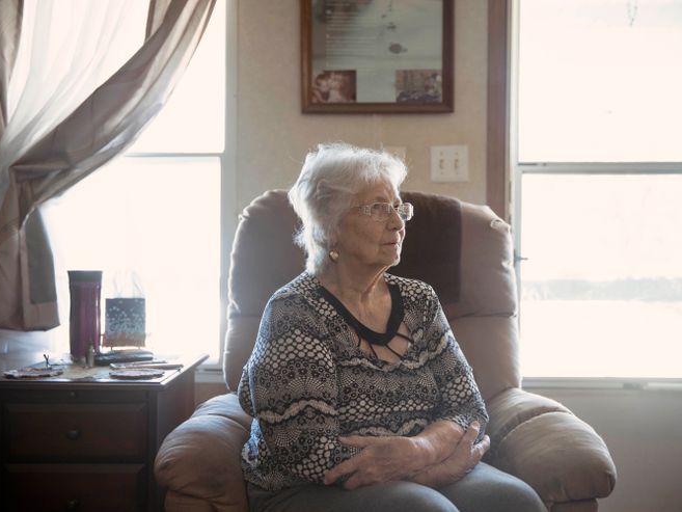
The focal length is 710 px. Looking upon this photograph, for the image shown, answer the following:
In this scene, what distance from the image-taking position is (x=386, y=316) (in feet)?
5.41

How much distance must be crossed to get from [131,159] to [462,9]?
1210 millimetres

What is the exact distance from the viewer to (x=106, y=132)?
217cm

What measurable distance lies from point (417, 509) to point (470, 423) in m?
0.34

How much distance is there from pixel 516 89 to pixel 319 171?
40.1 inches

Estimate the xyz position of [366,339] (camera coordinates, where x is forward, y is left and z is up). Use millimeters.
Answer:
(1581, -58, -186)

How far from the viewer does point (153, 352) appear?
2.16 m

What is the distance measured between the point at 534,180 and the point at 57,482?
1705 mm

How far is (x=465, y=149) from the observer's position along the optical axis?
7.56 ft

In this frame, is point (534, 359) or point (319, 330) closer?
point (319, 330)

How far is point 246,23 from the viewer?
2.32m

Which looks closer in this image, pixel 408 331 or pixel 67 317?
pixel 408 331

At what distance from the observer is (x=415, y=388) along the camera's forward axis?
5.15 feet

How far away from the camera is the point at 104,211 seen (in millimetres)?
2376

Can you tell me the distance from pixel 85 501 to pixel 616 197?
187 centimetres

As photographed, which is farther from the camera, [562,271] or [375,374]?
[562,271]

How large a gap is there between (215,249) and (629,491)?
5.24ft

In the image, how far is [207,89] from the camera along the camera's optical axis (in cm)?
241

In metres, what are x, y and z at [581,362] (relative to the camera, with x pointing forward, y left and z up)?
(2.41, -0.82, -0.36)

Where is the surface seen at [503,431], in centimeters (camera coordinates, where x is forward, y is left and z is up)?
(168, -39, -42)

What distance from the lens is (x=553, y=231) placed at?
94.6 inches
